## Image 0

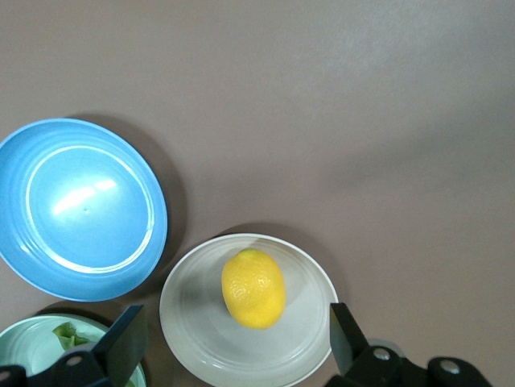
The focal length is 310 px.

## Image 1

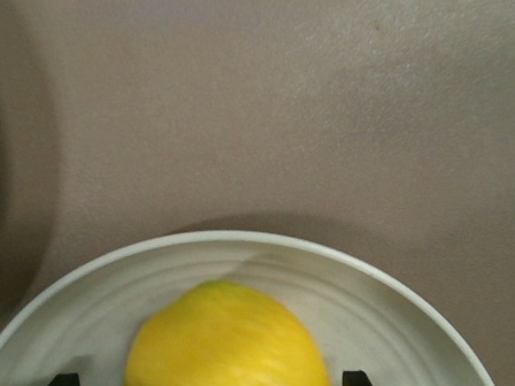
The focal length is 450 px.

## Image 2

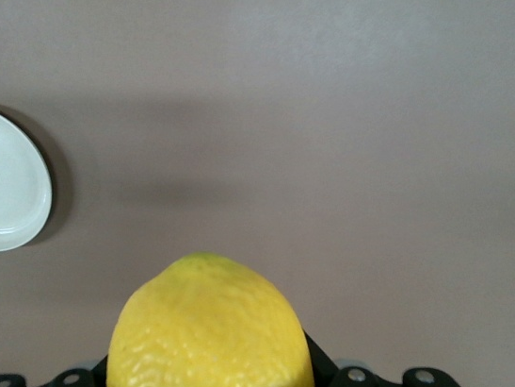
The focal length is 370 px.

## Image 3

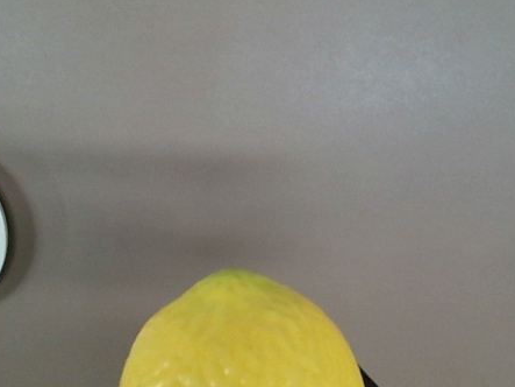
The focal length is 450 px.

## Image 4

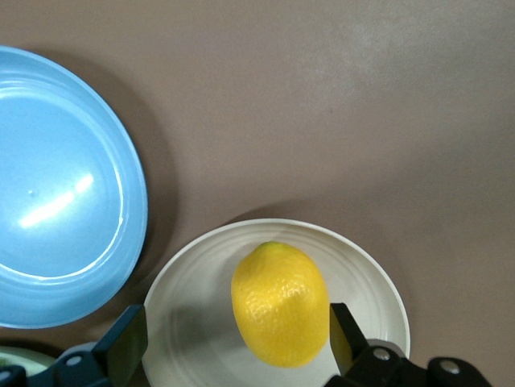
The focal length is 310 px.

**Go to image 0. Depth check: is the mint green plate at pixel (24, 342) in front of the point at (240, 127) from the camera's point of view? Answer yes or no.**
no

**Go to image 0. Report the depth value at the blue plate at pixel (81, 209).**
34.5 cm

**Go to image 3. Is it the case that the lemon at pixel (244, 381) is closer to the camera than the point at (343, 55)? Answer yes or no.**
yes

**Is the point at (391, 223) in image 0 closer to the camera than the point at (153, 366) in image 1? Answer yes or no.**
no

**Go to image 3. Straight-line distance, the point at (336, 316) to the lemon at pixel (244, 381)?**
41.9 cm

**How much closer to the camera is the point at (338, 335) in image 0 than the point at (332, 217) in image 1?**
3.2 cm

